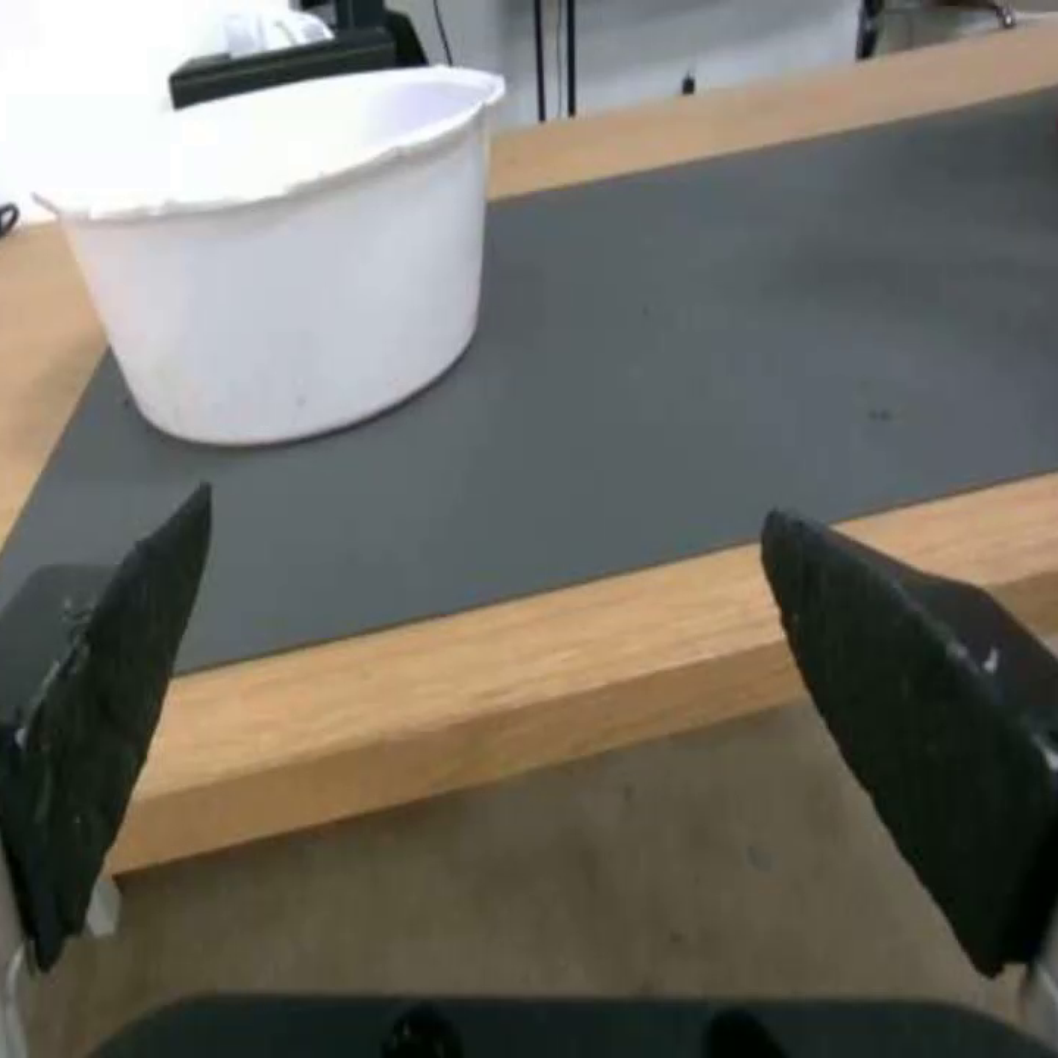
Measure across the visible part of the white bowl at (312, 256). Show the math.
Physical size ≈ 17.6 cm
Edges: (95, 304), (483, 220)
Apparent size = √((483 − 95)² + (304 − 220)²) = 397 px
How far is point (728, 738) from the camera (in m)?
1.215
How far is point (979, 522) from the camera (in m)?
0.238
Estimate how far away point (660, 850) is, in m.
1.092
